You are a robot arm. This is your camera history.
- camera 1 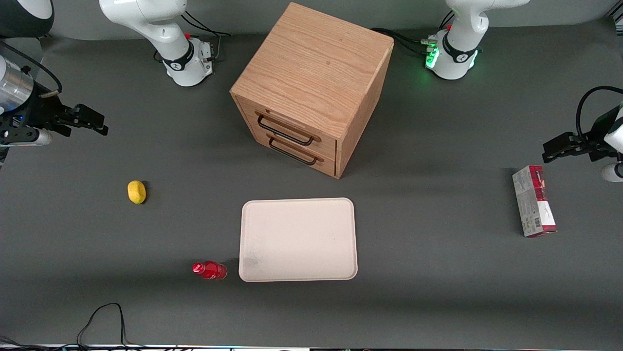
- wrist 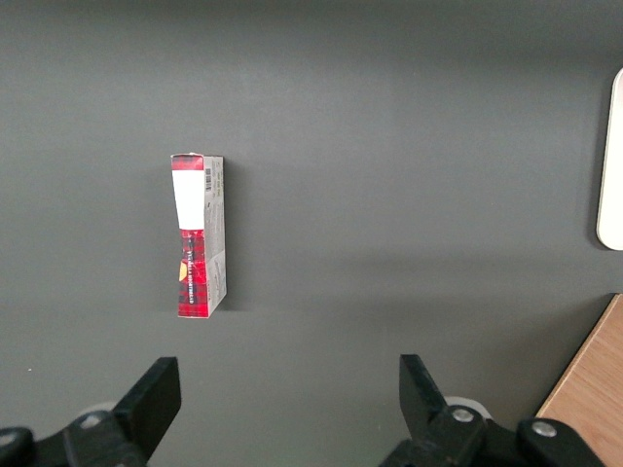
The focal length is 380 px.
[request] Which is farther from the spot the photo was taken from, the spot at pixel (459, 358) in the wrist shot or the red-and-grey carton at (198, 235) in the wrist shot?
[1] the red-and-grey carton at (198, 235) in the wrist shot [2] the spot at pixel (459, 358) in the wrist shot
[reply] 2
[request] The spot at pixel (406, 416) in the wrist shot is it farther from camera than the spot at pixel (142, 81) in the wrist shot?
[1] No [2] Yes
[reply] 1
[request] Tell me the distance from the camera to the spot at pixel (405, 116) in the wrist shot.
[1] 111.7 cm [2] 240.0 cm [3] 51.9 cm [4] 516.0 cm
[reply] 3
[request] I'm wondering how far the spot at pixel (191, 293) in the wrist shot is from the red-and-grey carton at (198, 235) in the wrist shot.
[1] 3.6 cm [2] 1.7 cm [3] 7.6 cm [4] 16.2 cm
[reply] 3
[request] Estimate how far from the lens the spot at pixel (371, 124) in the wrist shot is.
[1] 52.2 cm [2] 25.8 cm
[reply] 1
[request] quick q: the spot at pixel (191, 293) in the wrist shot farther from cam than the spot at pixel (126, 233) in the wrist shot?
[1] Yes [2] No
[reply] 2
